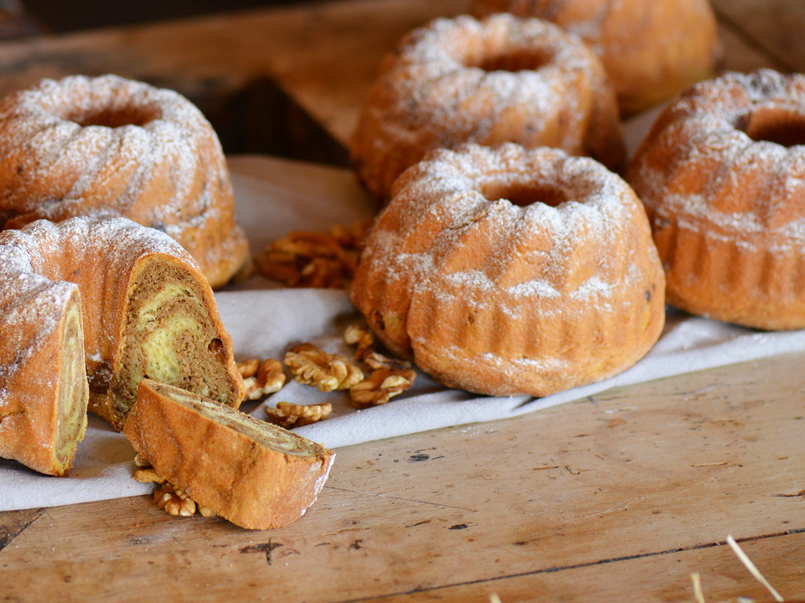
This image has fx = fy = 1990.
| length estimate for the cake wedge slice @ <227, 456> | 9.0 cm |
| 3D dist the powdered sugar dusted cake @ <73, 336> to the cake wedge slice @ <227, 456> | 9.2 cm |
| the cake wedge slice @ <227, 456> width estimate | 4.4 cm |
